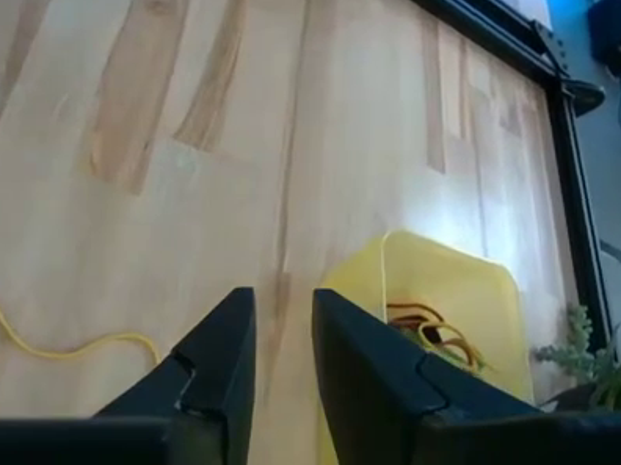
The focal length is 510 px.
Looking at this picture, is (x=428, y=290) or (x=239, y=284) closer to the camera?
(x=239, y=284)

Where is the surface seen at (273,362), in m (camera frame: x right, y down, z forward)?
(-0.023, 0.080, 0.316)

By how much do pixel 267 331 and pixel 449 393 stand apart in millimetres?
259

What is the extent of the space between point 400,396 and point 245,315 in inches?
1.24

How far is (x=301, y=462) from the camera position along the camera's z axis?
305 mm

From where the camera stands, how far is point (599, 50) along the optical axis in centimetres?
323.2

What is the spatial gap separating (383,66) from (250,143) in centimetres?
18.9

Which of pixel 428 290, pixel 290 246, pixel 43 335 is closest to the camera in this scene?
pixel 43 335

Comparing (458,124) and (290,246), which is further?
(458,124)

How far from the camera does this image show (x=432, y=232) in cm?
44.6

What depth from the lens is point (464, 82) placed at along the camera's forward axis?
56.1cm

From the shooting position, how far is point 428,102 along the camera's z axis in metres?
0.509

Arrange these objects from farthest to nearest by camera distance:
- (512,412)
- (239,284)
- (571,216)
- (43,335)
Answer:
(571,216)
(239,284)
(43,335)
(512,412)

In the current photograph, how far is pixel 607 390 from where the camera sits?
1.259 ft

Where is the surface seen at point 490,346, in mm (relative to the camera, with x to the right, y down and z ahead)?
(123, 79, 371)

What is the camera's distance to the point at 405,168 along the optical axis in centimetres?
45.4

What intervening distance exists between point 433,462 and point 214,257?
0.866ft

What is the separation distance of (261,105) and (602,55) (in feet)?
11.445

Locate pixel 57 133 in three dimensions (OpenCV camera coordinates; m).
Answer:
(-0.146, -0.057, 0.278)

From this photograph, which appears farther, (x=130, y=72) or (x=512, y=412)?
(x=130, y=72)

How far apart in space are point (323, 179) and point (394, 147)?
9.4 cm

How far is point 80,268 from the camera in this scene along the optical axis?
0.862 feet

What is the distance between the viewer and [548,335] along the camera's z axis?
49.5cm
